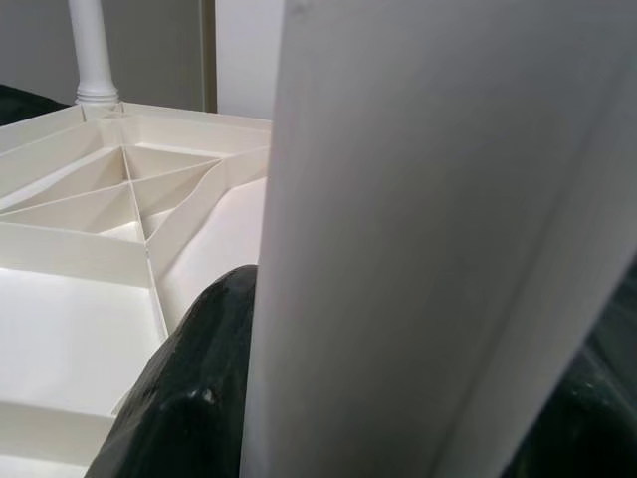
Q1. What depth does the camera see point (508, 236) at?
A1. 51 mm

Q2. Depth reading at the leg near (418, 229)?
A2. 50 mm

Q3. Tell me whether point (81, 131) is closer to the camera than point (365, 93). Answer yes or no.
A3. no

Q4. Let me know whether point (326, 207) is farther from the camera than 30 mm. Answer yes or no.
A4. yes

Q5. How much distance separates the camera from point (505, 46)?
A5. 43 mm

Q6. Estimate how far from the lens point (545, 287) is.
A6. 57 mm

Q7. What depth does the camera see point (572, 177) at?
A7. 49 mm

